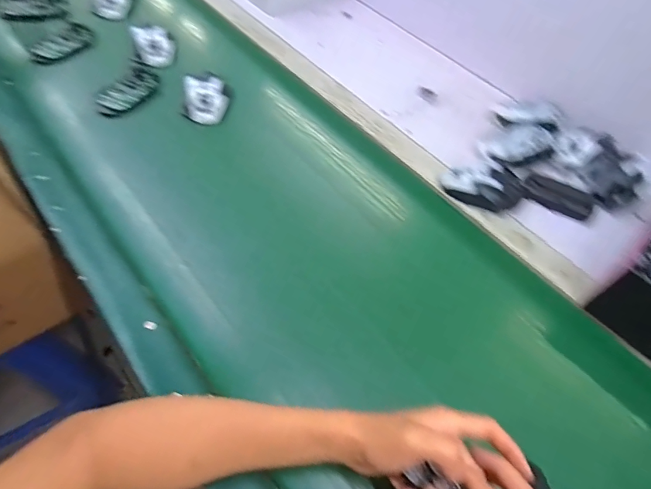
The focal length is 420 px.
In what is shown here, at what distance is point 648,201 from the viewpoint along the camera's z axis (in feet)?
1.947

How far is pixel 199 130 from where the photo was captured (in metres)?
0.648

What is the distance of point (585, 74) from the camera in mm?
885

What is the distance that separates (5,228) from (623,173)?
835 mm

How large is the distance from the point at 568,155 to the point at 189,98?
1.913ft

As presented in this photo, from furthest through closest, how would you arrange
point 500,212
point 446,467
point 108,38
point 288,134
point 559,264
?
point 108,38 → point 288,134 → point 500,212 → point 559,264 → point 446,467

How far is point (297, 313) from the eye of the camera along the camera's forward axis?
0.632 metres

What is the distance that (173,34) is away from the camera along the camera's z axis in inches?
30.19

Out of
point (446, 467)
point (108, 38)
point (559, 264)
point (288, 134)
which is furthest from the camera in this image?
point (108, 38)

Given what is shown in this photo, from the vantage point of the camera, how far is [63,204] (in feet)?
1.794

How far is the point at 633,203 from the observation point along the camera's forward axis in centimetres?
60.8

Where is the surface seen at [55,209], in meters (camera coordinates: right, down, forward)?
(-0.345, -0.045, 0.538)

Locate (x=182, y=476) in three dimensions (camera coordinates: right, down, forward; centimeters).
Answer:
(-11.6, 18.8, 34.3)

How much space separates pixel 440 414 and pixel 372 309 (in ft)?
0.927

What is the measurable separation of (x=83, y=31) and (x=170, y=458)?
0.778 meters

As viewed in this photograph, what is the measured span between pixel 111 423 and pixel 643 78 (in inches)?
40.47

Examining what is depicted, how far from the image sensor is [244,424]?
0.356m

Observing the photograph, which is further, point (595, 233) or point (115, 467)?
point (595, 233)

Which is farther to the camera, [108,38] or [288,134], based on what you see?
[108,38]

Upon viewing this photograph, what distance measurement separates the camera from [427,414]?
0.353m

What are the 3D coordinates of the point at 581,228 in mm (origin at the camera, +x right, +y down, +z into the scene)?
(350, -21, 575)

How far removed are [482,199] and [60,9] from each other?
33.79 inches

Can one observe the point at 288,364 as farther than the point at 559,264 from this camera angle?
Yes
